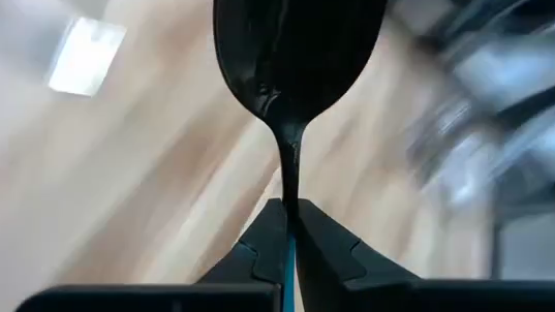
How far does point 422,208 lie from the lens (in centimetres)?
41.3

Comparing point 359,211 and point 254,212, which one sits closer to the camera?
point 254,212

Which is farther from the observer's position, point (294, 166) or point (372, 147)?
point (372, 147)

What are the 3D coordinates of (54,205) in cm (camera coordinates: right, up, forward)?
(-13.8, -3.0, 19.8)

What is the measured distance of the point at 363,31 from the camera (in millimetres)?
92

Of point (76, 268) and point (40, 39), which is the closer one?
point (76, 268)

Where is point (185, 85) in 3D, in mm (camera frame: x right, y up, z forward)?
(-80, 61, 285)

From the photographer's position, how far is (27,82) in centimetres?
21.3

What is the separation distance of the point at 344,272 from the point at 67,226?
0.650 ft

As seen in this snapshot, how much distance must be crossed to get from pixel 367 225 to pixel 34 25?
33.5cm

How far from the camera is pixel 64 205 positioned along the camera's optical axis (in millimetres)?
201

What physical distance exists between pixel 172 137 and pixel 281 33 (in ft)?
0.623

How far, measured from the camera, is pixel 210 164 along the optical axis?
0.888ft

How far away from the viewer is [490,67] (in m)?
0.609

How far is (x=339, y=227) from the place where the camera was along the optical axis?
8.4cm

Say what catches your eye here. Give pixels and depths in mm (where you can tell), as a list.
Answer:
- black spoon (288, 181): 101 mm
- teal handle (288, 269)

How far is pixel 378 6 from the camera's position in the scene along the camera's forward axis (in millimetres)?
91

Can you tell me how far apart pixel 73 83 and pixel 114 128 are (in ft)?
0.140
